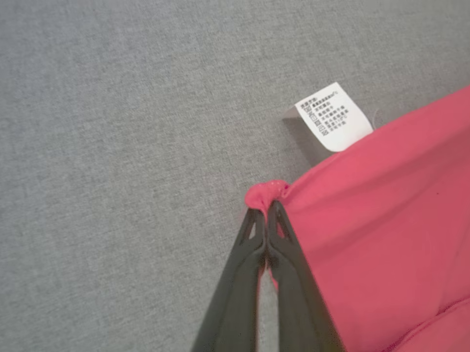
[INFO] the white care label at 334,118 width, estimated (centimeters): 2.8
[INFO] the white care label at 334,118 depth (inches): 4.9
